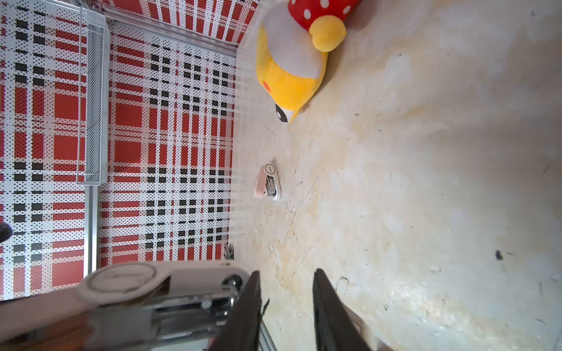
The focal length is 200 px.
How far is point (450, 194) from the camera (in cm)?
12.9
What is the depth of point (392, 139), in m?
0.17
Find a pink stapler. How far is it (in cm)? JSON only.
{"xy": [268, 185], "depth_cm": 36.5}
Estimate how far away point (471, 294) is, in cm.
11.9
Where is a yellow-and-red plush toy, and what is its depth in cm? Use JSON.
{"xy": [303, 28], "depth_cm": 20.5}
